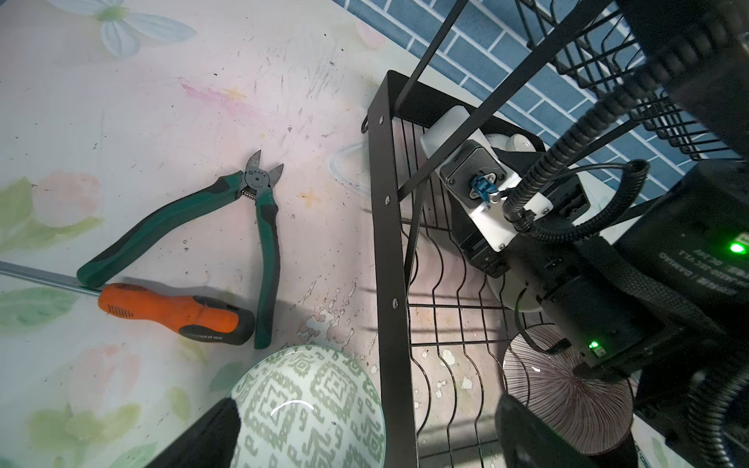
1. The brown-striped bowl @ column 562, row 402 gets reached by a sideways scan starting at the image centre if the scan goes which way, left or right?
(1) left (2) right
2
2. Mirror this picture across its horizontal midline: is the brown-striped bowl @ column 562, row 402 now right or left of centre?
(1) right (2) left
1
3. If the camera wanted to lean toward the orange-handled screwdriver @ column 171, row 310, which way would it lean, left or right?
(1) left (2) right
1
